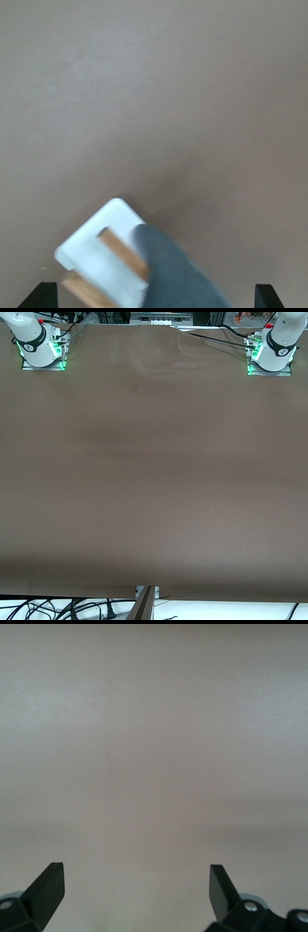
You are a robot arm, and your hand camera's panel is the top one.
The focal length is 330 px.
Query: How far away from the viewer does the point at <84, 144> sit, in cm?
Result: The camera is 41 cm from the point at <84, 144>.
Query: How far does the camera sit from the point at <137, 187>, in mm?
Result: Around 428 mm.
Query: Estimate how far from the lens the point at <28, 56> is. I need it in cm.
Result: It's about 39 cm away.
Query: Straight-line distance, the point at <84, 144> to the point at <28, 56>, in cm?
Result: Looks like 12 cm.
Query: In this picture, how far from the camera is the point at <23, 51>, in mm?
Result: The camera is 392 mm from the point at <23, 51>.
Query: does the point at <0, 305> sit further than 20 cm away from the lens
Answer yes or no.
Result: yes
